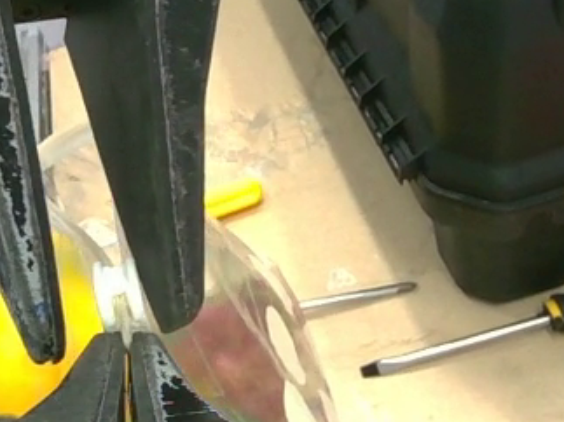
is the camera less than 70 mm away from the spot at pixel (161, 56)
no

What is the depth value of the spot at pixel (325, 299)? [millimeters]
462 mm

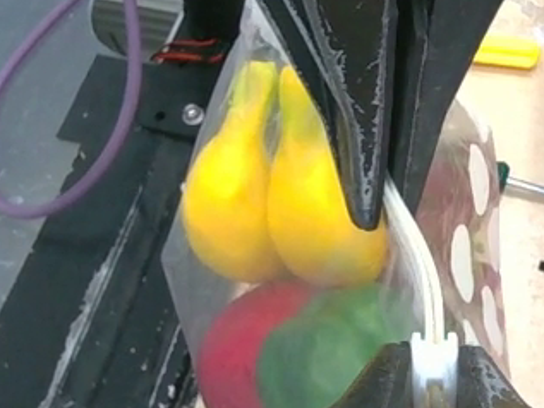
is the camera less than 800 mm away from the spot at pixel (30, 7)
yes

What is the depth value of the spot at pixel (371, 254)? [millimeters]
234 mm

